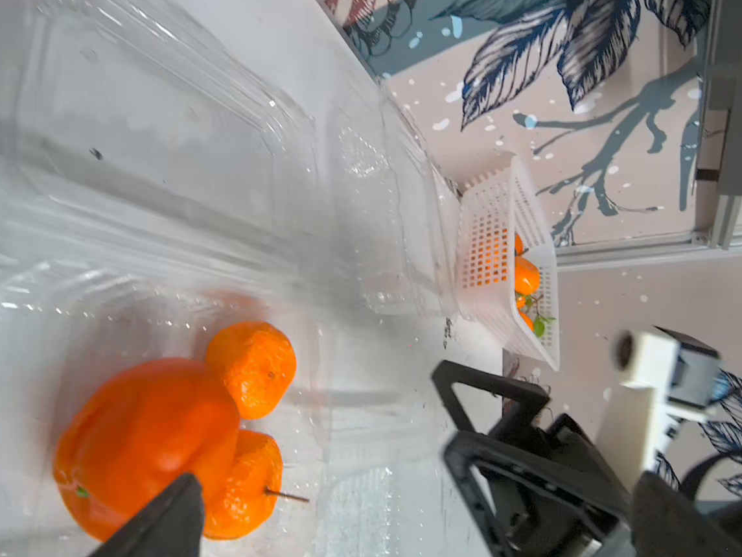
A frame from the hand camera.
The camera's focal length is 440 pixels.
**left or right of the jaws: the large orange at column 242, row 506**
Left.

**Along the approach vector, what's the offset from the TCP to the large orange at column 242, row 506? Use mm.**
99 millimeters.

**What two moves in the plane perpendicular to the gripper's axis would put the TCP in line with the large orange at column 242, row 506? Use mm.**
Left: 100 millimeters, down: 154 millimeters.

